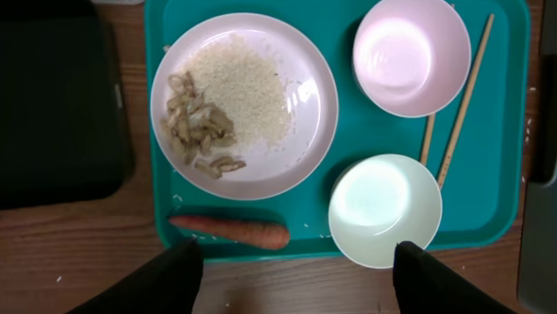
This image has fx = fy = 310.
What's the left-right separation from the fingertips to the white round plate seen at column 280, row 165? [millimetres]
left by 20 millimetres
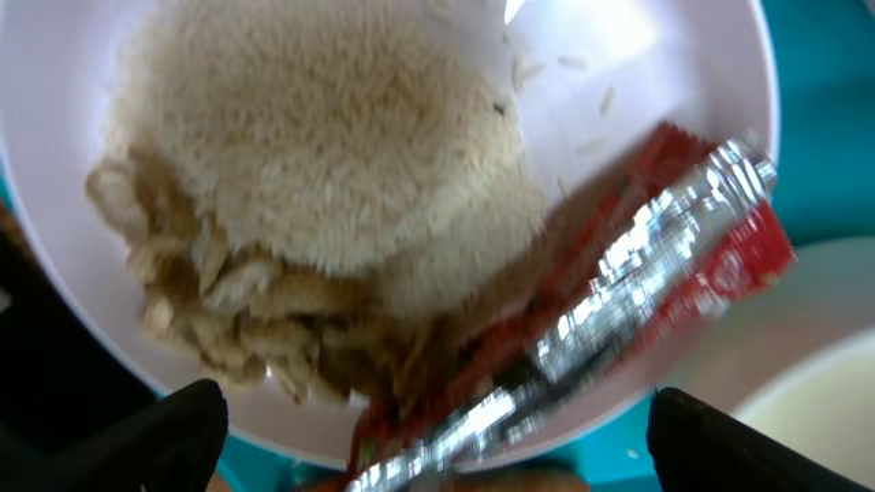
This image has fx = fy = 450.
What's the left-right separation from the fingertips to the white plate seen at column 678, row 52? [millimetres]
right by 56 millimetres
